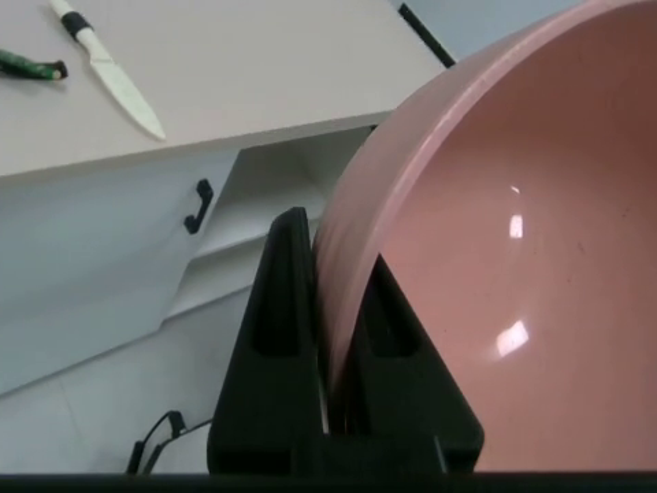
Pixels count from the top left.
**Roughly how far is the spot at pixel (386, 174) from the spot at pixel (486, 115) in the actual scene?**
72 mm

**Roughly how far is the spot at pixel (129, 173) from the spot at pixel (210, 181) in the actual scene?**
127 mm

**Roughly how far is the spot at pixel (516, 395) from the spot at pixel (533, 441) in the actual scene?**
16 mm

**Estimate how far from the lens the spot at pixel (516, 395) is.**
174 mm

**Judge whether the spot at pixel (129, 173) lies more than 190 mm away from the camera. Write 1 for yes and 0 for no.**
1

